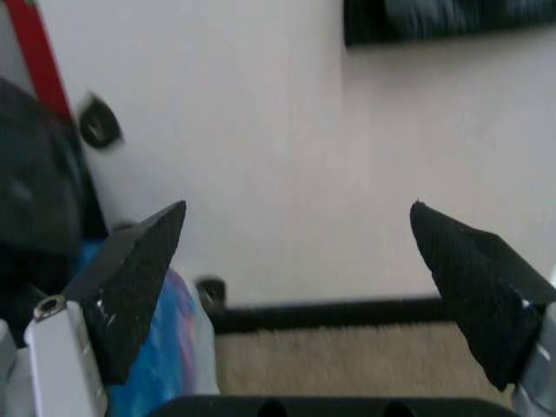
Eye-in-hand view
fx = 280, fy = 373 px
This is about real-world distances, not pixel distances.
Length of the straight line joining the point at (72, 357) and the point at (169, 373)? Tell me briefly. Around 13 inches, point to point.
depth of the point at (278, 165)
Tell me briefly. Around 18 inches.
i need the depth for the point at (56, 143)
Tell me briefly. Roughly 15 inches.
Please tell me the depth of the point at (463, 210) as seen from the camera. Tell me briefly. Depth: 19 inches.
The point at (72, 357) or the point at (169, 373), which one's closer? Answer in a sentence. The point at (72, 357) sits closer.
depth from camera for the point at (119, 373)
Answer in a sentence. The point at (119, 373) sits about 3 inches away.
